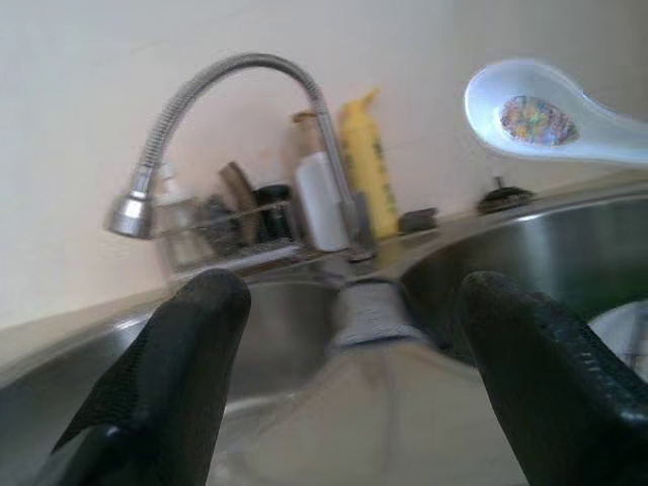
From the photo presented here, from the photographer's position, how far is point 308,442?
0.19 metres

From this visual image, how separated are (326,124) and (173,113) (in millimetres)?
165

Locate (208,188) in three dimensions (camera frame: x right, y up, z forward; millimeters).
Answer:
(-174, 77, 601)

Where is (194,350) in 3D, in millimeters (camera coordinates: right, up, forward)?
(-22, -18, 69)

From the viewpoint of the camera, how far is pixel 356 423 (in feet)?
0.64

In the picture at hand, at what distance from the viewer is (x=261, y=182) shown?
599 millimetres

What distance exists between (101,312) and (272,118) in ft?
1.23

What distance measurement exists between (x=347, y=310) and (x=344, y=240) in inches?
8.06

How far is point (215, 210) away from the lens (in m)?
0.55

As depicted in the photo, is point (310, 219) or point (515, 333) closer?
point (515, 333)

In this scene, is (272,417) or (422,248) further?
(422,248)

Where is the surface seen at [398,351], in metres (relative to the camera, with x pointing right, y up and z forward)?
(0.045, -0.070, 0.259)

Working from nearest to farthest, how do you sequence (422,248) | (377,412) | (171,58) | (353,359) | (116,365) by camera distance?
(116,365), (377,412), (353,359), (422,248), (171,58)

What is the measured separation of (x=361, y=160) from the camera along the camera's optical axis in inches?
21.45

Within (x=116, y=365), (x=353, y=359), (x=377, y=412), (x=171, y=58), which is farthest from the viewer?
(x=171, y=58)

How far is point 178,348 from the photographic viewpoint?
0.07 meters

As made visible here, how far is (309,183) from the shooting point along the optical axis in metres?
0.54

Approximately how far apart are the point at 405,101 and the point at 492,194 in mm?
173

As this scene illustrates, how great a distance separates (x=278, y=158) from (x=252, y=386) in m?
0.31

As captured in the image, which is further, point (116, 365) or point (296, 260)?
point (296, 260)

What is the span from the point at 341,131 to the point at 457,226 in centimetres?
19.8

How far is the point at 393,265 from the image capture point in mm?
449

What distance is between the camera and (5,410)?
15.94 inches
